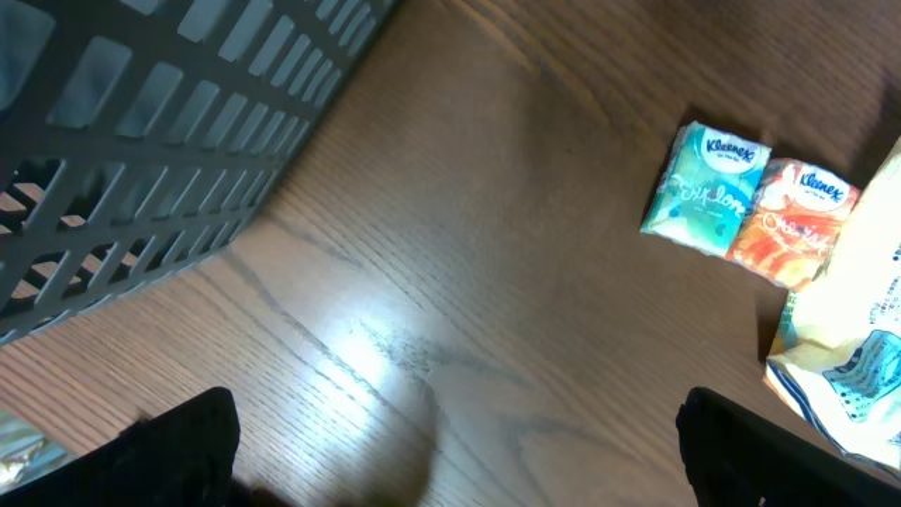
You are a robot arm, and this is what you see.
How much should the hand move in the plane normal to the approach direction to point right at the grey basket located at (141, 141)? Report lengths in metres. left by 0.107 m, up by 0.039 m
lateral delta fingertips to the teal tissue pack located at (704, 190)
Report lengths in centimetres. right by 15.7 cm
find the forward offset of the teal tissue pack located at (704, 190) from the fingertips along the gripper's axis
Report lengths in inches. 7.9 in
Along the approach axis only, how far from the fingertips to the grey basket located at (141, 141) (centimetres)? 8.6 cm
